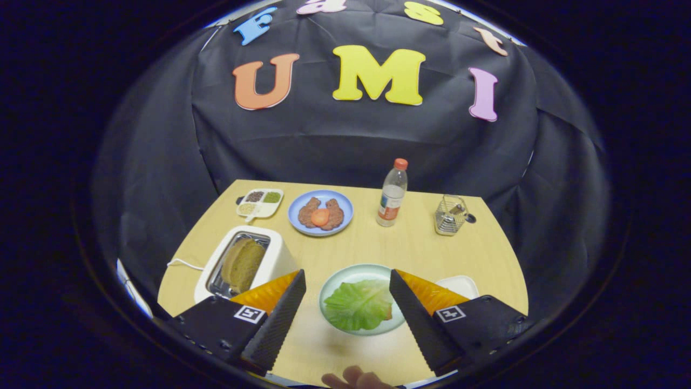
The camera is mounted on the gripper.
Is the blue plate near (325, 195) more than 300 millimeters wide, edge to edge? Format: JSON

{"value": false}

